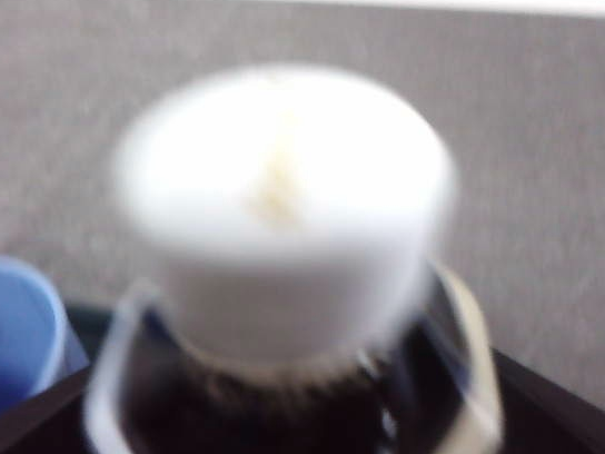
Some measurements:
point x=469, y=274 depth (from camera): 29.0 centimeters
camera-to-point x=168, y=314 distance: 8.0 centimeters
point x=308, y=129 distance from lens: 23.2 centimeters
